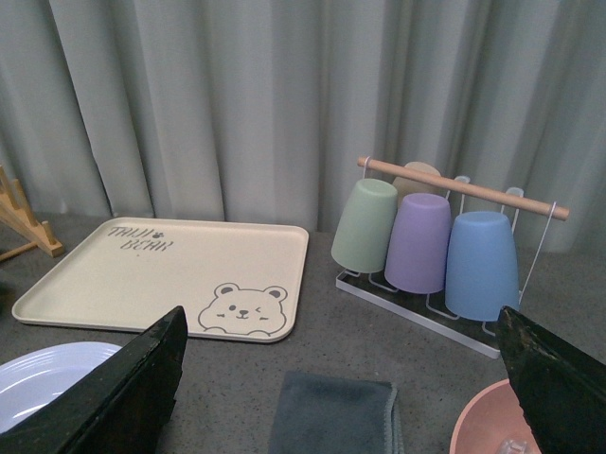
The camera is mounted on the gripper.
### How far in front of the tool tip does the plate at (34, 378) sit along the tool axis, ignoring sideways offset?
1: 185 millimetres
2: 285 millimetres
1

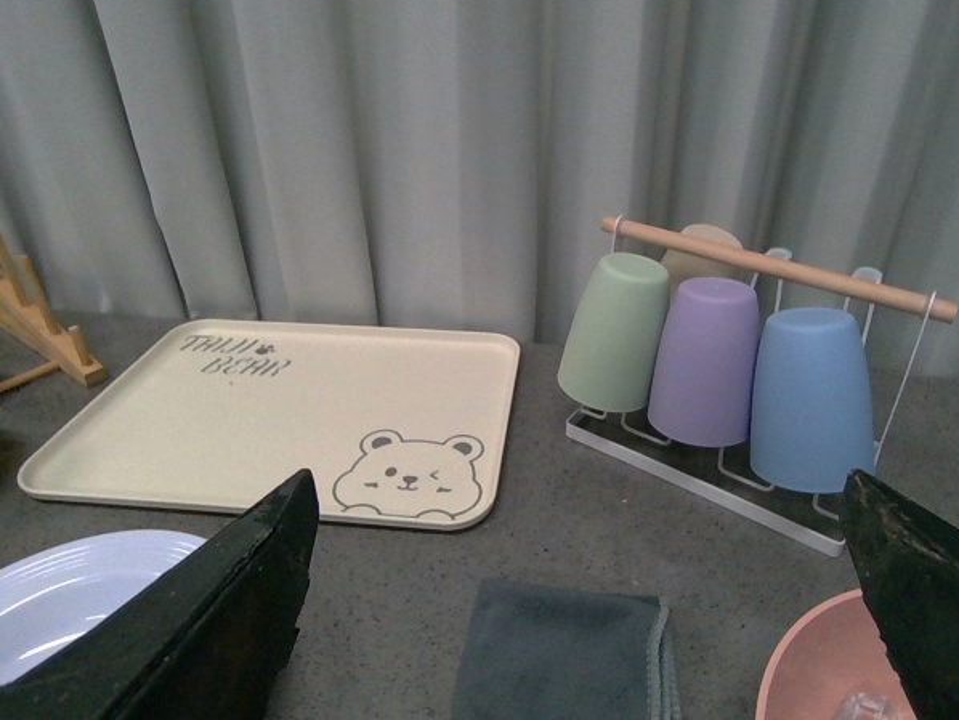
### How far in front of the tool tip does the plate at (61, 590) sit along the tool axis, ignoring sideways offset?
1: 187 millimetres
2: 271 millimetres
1

